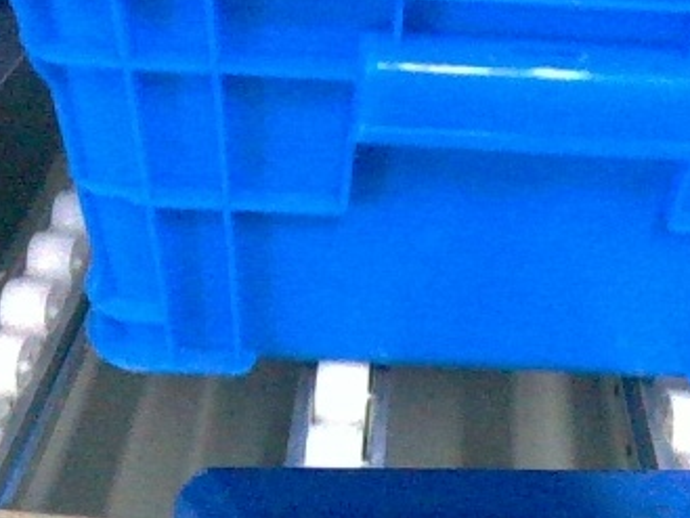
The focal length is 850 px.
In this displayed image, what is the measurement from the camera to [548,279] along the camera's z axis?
301 millimetres

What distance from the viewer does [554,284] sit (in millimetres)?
303

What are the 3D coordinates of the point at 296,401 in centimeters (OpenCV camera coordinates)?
(-2.0, 5.8, 33.9)

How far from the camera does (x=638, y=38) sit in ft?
0.795

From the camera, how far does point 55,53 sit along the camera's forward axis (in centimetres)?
25.6

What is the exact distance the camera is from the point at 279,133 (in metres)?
0.267

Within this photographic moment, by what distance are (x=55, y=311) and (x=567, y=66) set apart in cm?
26.1

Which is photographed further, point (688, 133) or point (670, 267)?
point (670, 267)

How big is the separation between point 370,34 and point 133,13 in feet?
0.220

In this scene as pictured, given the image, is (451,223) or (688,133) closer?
(688,133)

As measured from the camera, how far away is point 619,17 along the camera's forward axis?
0.238 meters

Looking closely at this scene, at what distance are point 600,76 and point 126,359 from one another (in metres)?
0.202

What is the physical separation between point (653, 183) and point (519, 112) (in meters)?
0.060

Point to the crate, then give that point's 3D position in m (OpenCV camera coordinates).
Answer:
(502, 147), at (0.045, -0.032, 0.248)

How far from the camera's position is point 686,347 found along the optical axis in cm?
32.4

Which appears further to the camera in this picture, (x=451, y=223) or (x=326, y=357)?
(x=326, y=357)

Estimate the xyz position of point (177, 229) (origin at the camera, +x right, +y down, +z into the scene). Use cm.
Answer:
(-5.8, -1.0, 29.4)

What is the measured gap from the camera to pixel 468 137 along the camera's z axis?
24.7cm
